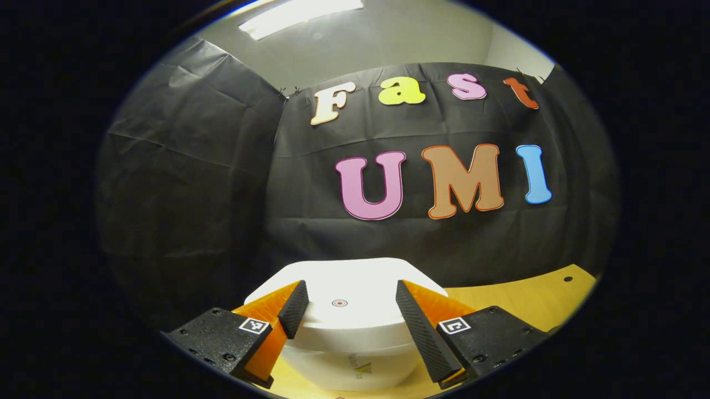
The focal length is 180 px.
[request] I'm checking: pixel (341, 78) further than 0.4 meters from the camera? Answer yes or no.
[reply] yes
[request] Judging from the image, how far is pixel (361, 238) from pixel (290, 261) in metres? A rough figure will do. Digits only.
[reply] 0.42
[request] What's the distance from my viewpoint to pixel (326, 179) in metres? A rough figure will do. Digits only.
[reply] 0.82
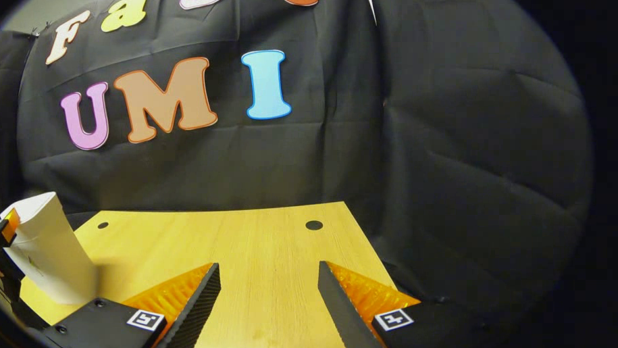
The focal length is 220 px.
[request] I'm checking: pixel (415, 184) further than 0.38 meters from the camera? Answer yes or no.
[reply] yes
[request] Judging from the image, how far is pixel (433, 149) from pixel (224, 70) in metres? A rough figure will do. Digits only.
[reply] 0.85
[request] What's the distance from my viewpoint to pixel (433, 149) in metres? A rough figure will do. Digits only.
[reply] 0.78
